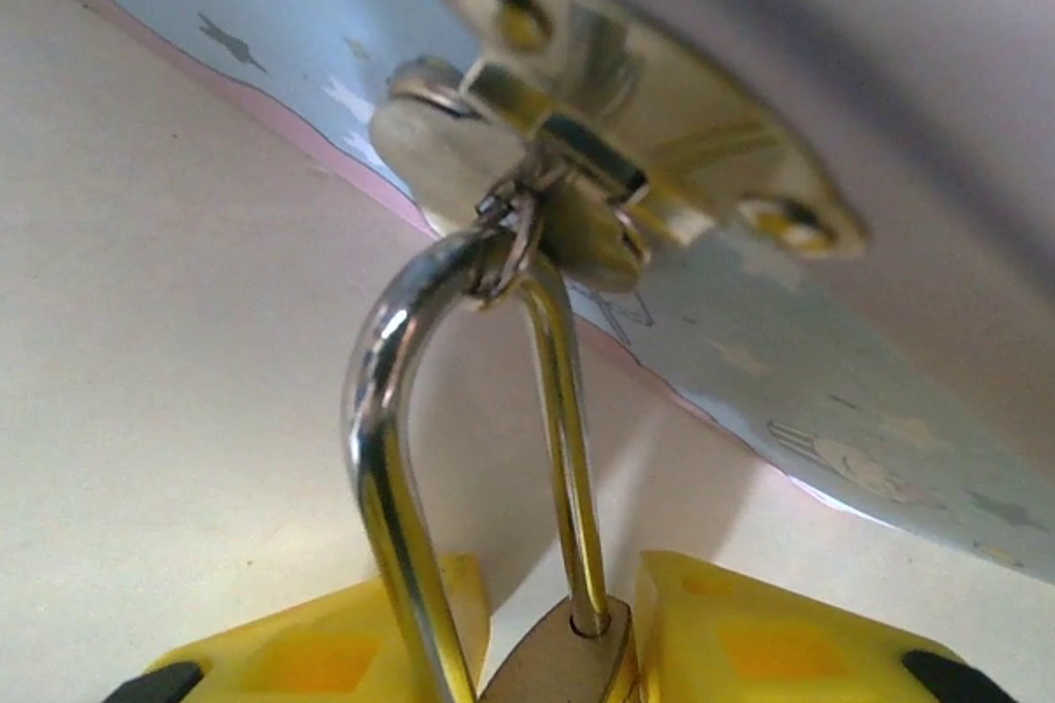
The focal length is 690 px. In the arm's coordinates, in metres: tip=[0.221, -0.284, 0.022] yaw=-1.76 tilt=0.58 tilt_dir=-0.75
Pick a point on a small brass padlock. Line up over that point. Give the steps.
Small brass padlock: pixel (558, 696)
Going straight down, the gripper lands at: (550, 583)
Gap right in the image: about -0.003 m
Gap up in the image: about -0.010 m
Image right, in the arm's axes = (cos(yaw), sin(yaw)) = (cos(-1.76), sin(-1.76)) = (-0.188, -0.982)
Image up, in the arm's axes = (-sin(yaw), cos(yaw)) = (0.982, -0.188)
Move = gap right * image right + gap up * image up = -0.003 * (-0.188, -0.982) + (-0.010) * (0.982, -0.188) = (-0.009, 0.005) m
Target = tip + move = (0.221, -0.284) + (-0.009, 0.005) = (0.212, -0.279) m
Length of the move = sqrt((-0.009)^2 + 0.005^2) = 0.010 m
Lined up before moving (within 0.02 m)? 0.010 < 0.02, so yes
